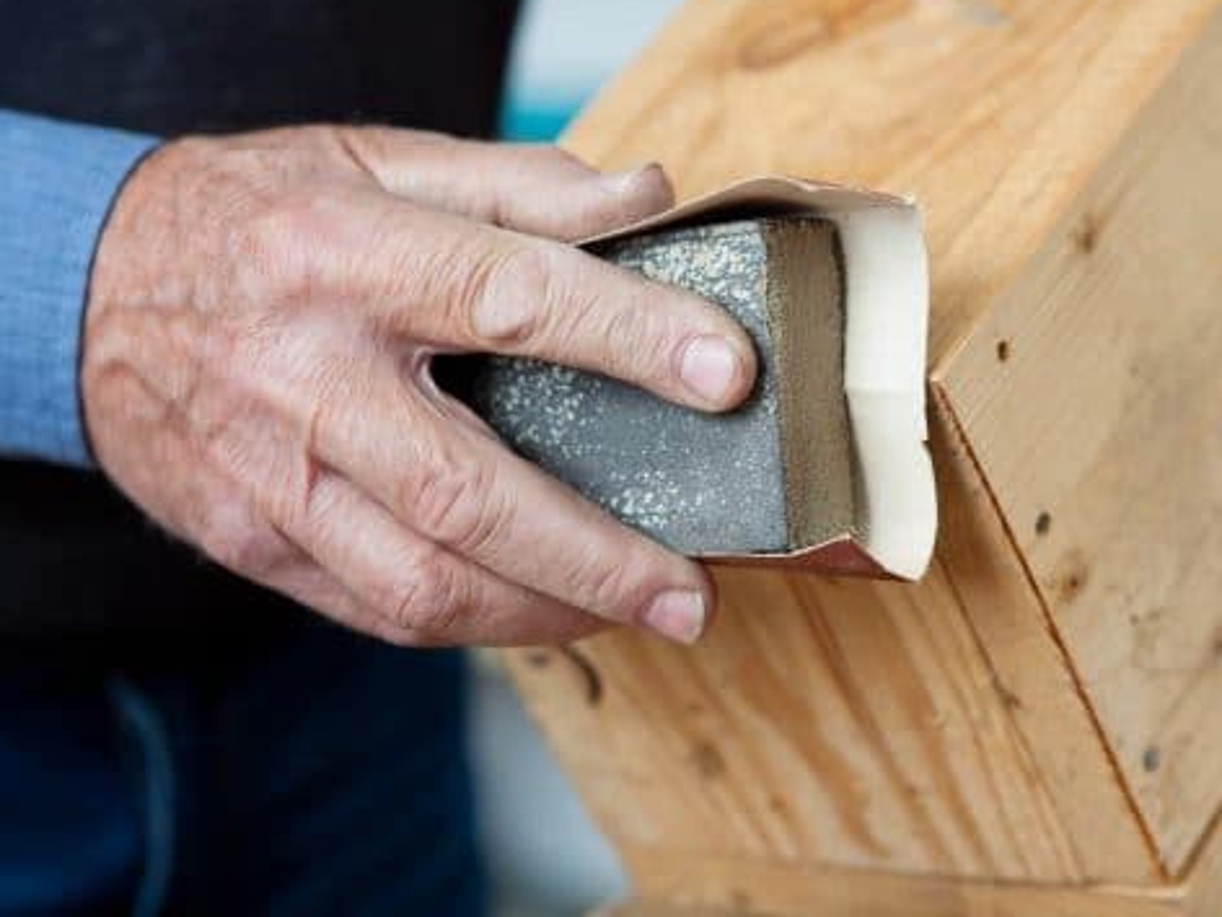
distance from camera to the sanding block near (x=801, y=397) (inches):
29.1
range to pixel (x=897, y=498) (inches):
29.6
real distance pixel (x=897, y=498) to the sanding block near (x=801, y=397) (inches):
1.4
depth reading for pixel (x=1132, y=301) (inches):
32.2
point-to-point distance pixel (x=723, y=690)–pixel (x=1132, y=301) (inches):
6.3
